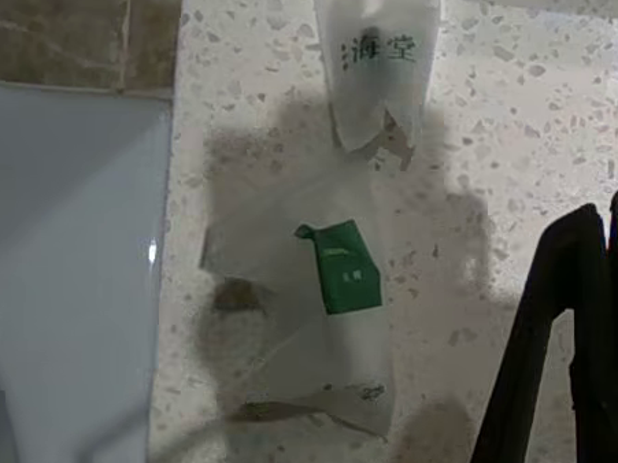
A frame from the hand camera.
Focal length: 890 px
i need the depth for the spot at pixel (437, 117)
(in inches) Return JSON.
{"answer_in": 11.3}

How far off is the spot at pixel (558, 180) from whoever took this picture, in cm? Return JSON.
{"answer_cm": 27.8}

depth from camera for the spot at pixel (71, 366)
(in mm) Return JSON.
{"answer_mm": 560}

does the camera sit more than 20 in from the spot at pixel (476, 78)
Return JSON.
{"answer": false}

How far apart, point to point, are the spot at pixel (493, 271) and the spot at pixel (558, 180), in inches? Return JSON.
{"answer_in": 1.4}

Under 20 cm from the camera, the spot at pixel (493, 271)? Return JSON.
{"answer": false}

